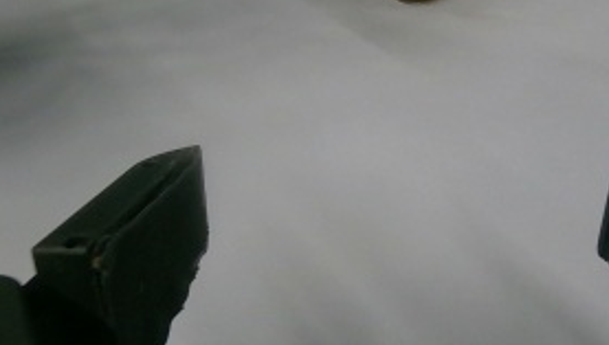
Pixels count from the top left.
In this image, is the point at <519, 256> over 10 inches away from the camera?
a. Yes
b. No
b
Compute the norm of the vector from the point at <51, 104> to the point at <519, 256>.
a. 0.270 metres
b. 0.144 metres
a
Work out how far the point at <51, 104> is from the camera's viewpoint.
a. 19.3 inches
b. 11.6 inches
b
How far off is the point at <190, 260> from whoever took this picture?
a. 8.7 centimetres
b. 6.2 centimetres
a
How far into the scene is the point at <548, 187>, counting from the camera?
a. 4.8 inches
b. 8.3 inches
b
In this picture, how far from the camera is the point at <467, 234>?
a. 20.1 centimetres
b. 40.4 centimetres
a
